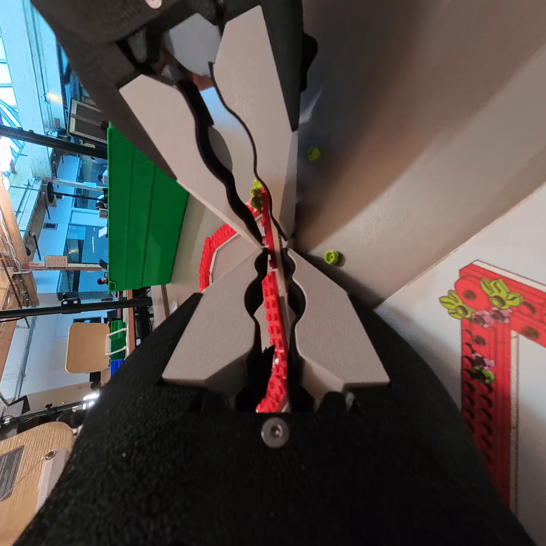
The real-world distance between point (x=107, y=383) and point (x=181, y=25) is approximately 13.4 cm.
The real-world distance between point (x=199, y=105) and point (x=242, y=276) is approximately 8.2 cm.
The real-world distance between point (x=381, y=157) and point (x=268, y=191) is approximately 5.5 cm.
